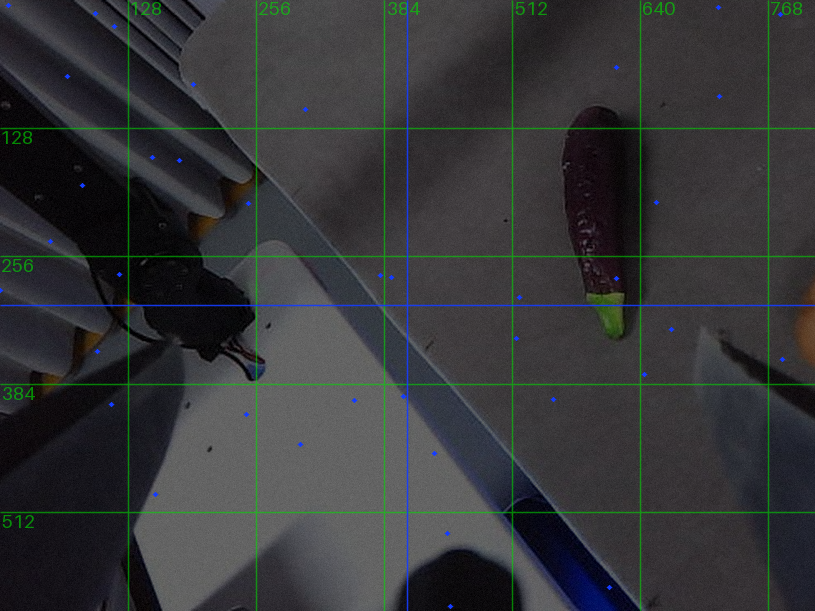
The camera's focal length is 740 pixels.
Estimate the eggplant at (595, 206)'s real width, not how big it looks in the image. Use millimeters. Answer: around 37 millimeters
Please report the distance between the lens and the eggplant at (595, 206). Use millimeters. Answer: around 494 millimeters
